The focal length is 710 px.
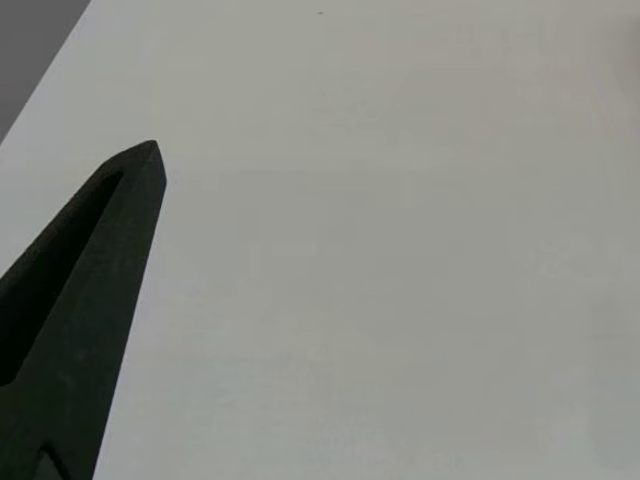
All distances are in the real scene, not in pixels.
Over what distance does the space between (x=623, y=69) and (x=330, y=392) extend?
0.291m

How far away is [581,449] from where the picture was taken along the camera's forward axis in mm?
276

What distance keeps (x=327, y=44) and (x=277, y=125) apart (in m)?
0.089

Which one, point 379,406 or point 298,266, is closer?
point 379,406

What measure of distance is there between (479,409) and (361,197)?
5.24 inches

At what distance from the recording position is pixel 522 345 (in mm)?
309

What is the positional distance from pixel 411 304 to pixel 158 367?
11.6cm

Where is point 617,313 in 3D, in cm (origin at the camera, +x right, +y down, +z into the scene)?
(13.7, 3.4, 31.6)

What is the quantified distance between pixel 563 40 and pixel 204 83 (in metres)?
0.243

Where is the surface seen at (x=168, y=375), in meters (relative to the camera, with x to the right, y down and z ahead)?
(-0.064, 0.058, 0.316)

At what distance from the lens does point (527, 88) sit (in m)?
0.430

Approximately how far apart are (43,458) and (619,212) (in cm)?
33.5

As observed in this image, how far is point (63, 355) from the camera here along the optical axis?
8.4 centimetres

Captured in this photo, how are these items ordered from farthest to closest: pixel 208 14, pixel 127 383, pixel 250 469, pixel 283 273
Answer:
pixel 208 14 > pixel 283 273 > pixel 127 383 > pixel 250 469

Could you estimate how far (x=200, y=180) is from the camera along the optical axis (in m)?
0.396

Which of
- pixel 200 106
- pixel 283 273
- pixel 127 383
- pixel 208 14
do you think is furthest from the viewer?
pixel 208 14

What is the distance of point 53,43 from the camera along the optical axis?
2.773 ft

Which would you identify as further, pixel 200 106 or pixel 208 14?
pixel 208 14

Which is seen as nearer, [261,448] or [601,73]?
[261,448]

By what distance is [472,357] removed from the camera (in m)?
0.308

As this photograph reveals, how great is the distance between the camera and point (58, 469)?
3.23 inches

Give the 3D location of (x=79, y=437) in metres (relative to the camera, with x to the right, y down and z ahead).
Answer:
(-0.028, 0.023, 0.087)

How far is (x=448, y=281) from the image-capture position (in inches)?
13.24
